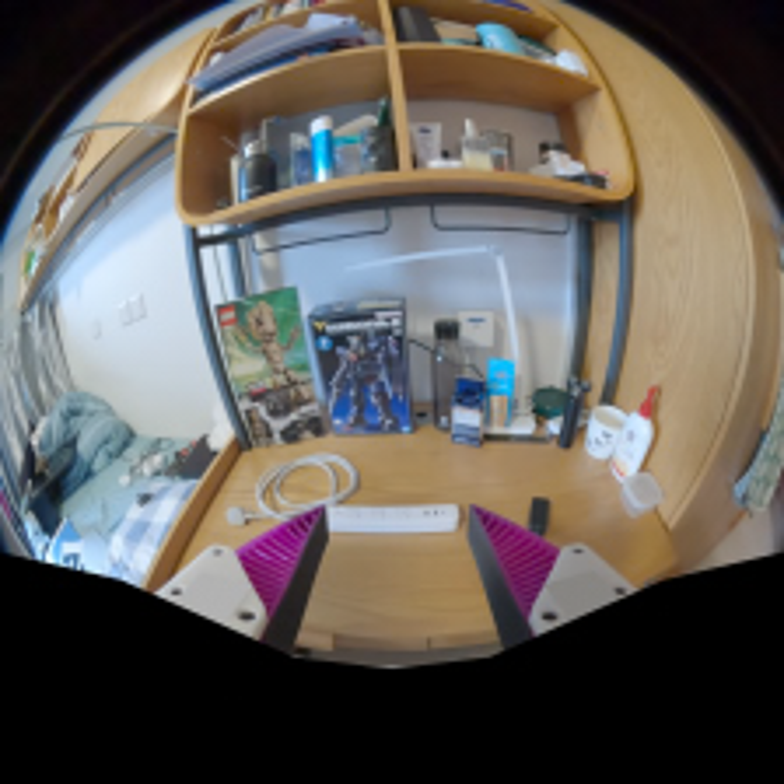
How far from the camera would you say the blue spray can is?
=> ~14.7 inches
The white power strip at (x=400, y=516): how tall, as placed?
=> ~1.1 inches
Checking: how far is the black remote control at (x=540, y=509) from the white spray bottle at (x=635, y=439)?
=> ~9.4 inches
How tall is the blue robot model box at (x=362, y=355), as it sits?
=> ~12.1 inches
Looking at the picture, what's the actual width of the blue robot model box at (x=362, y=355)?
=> ~7.4 inches
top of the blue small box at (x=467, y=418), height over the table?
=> ~5.6 inches
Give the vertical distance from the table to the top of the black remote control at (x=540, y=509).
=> ~1.7 inches
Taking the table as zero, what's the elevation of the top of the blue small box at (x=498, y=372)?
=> ~7.1 inches
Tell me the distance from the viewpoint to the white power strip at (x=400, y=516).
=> ~18.7 inches
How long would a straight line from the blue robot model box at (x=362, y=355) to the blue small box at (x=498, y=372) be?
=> ~11.2 inches
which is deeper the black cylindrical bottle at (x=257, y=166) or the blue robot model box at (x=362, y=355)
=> The blue robot model box
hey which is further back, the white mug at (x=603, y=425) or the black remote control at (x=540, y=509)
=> The white mug
